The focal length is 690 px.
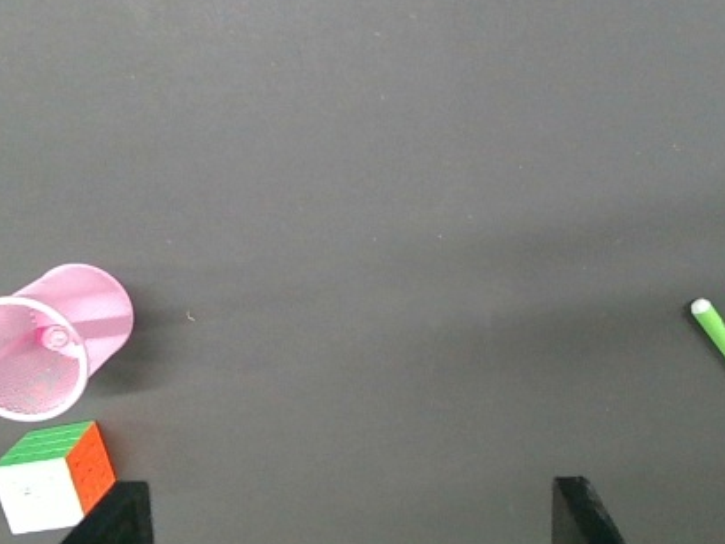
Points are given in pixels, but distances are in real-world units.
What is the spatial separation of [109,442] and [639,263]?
18.11 inches

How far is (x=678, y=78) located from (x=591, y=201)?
0.107 metres

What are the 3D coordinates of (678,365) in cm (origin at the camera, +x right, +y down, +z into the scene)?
(25.7, 7.7, 54.7)

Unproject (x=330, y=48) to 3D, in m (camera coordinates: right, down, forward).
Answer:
(-0.022, -0.160, 0.492)

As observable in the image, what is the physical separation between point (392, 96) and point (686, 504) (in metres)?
0.427

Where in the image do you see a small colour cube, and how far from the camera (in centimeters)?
(54, 475), 53.2 centimeters

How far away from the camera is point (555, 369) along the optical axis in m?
0.553

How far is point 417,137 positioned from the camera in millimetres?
507

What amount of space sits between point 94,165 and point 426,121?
0.251m

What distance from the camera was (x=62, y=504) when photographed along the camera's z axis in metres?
0.538

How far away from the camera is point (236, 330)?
1.829 feet

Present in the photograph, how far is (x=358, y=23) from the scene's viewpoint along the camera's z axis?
0.486 m

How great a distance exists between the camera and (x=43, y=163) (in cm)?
52.6

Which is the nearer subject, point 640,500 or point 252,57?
point 252,57

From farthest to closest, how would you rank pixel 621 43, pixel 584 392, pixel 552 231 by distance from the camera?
1. pixel 584 392
2. pixel 552 231
3. pixel 621 43

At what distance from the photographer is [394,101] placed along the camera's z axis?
50.0 centimetres

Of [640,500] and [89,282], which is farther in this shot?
[640,500]

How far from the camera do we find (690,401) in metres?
0.555
